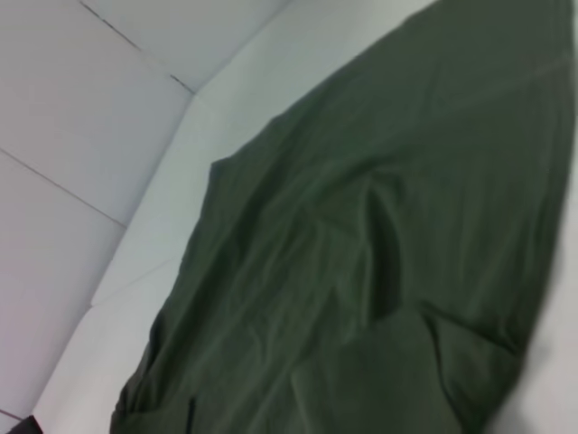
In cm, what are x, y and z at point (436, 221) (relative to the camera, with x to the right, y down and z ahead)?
(9.2, 0.1, 35.5)

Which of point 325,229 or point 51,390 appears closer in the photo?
point 325,229

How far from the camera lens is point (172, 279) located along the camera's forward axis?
2.310ft

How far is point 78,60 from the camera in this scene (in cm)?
111.0

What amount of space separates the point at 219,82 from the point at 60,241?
1.467ft

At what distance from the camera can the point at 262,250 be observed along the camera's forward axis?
1.753 ft

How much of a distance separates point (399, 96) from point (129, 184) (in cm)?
75.1

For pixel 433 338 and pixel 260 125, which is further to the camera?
pixel 260 125

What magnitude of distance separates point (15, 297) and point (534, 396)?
2.903 feet

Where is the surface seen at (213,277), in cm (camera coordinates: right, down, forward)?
(-8.3, 5.9, 56.4)

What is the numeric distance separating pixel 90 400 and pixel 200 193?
12.45 inches

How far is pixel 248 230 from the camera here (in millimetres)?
576

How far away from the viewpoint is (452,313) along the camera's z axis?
299mm

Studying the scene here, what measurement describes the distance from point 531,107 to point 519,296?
0.456ft

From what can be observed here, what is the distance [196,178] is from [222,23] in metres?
0.408

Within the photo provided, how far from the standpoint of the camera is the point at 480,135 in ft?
1.228

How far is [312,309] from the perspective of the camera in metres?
0.408

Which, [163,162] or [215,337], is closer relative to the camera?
[215,337]

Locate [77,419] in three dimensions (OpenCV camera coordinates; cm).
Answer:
(-26.9, 24.8, 68.6)

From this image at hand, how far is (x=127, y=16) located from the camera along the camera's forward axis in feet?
3.782

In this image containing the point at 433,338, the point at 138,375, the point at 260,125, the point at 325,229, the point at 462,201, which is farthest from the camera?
the point at 260,125

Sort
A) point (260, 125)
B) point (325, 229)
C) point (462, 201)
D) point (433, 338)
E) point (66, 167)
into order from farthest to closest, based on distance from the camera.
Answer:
point (66, 167) > point (260, 125) > point (325, 229) > point (462, 201) > point (433, 338)

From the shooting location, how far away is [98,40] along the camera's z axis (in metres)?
1.150
